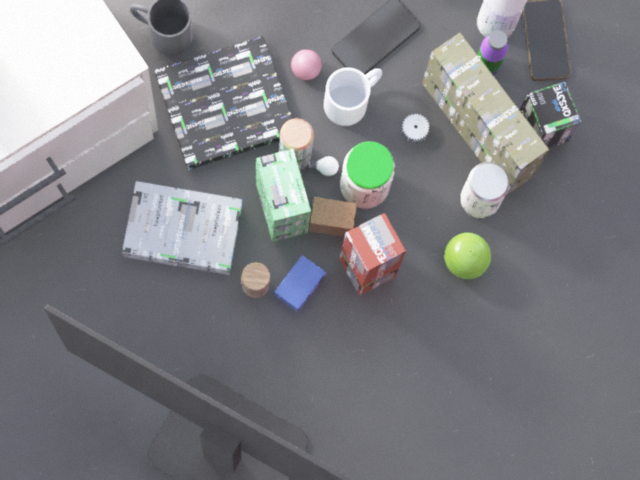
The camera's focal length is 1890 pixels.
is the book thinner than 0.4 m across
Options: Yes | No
Yes

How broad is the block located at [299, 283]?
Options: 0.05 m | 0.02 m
0.05 m

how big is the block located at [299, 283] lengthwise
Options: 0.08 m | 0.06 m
0.08 m

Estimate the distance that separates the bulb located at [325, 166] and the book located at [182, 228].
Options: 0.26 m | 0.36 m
0.26 m

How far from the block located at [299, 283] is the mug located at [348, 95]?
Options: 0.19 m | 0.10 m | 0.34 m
0.34 m

